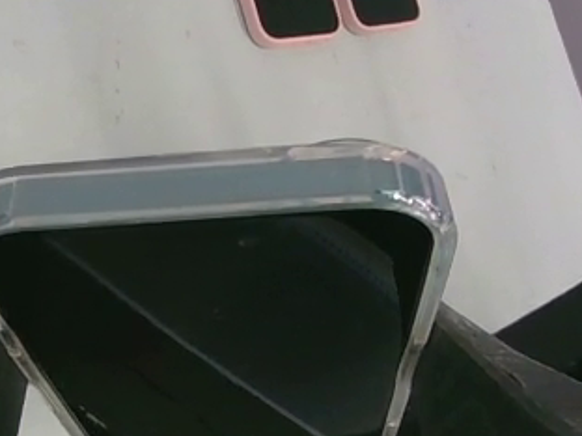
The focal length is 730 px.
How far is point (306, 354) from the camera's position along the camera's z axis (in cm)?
13.9

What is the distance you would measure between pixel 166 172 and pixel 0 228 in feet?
0.08

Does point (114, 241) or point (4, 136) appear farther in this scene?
point (4, 136)

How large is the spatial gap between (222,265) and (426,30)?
50.8 centimetres

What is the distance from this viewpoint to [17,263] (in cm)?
10.6

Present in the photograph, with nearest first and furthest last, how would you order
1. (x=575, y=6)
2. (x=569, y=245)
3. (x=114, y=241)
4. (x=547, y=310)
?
(x=114, y=241), (x=547, y=310), (x=569, y=245), (x=575, y=6)

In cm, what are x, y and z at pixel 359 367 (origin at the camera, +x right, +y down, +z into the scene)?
(1.3, 3.0, 14.5)

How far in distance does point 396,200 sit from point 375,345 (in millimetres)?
44

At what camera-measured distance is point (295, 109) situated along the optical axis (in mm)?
482

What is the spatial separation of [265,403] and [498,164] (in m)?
0.49

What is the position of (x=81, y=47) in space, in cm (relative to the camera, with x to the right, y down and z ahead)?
(-11.6, -9.4, 39.2)

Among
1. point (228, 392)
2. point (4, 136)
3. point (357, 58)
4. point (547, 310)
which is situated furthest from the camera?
point (357, 58)

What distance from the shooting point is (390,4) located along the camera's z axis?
0.54 m

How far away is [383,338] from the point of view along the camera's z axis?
135 millimetres

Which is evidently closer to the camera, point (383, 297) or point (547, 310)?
point (383, 297)

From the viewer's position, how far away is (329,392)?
15.4cm

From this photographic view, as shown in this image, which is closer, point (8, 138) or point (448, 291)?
point (8, 138)

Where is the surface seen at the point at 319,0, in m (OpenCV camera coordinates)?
(0.019, -0.148, 0.500)

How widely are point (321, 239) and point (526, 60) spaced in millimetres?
607

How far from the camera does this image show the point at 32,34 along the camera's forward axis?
0.38 meters

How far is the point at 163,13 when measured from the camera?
16.93 inches

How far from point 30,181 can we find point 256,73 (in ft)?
1.23

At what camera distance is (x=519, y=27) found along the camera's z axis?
0.67 m
